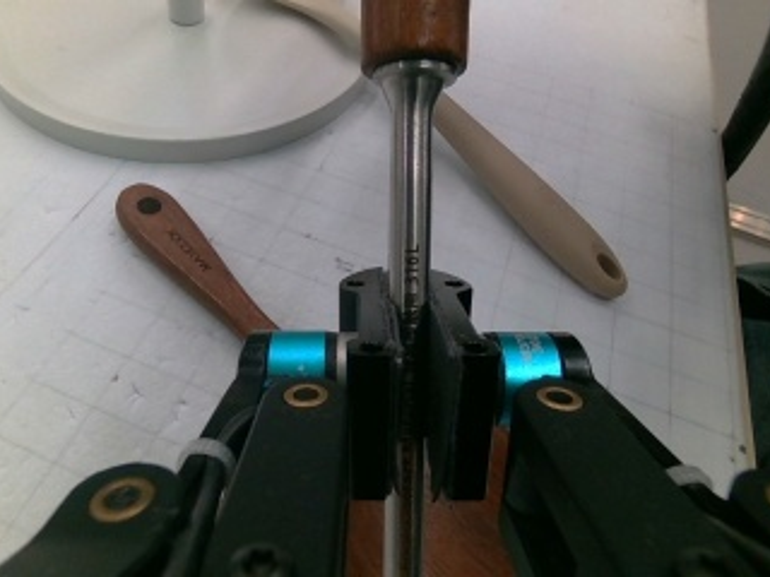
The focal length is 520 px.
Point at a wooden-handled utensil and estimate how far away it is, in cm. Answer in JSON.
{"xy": [468, 551], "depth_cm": 15.3}
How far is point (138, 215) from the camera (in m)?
0.203
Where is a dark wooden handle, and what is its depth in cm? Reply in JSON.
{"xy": [415, 30], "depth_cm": 10.0}
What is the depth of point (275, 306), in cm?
20.2
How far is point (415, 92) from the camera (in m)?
0.104
